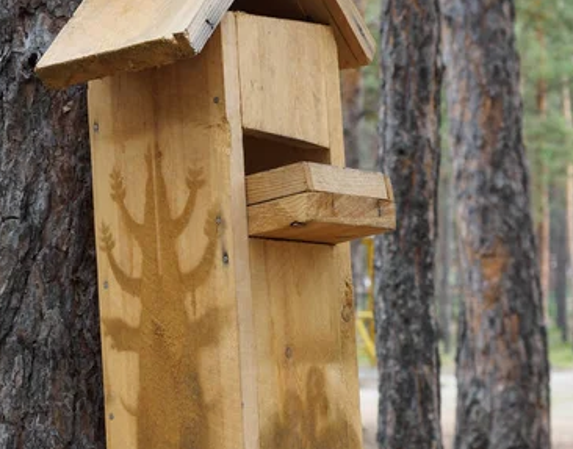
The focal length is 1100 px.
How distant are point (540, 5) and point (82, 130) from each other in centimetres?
1896

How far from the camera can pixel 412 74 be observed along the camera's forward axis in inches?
210

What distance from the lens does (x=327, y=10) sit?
8.23 feet

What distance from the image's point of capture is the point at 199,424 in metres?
2.09

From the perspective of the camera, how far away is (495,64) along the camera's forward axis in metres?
5.63

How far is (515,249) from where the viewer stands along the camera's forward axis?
545cm

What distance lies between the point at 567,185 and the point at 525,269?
21.7 metres

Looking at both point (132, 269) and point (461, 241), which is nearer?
point (132, 269)

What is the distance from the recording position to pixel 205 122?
2135 mm

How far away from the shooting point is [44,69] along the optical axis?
1976mm

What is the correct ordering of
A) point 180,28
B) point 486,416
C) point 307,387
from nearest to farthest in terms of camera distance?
point 180,28 → point 307,387 → point 486,416

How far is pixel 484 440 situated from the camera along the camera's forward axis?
5.37 m

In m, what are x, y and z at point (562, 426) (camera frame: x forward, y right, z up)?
(15.83, 4.03, -2.95)

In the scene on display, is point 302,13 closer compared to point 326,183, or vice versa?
point 326,183

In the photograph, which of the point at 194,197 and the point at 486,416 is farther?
the point at 486,416

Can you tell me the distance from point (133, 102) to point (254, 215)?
345 mm

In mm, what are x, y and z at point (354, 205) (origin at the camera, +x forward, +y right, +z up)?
(2169, 134, 37)

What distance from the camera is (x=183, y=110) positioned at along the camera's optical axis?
2168 millimetres

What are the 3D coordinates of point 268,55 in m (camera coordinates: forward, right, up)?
(2.29, -0.04, 0.35)

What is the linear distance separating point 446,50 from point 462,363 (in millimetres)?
1628

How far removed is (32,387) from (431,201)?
11.2 feet

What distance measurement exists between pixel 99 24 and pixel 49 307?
561mm

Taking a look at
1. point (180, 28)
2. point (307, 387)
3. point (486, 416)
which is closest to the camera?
point (180, 28)
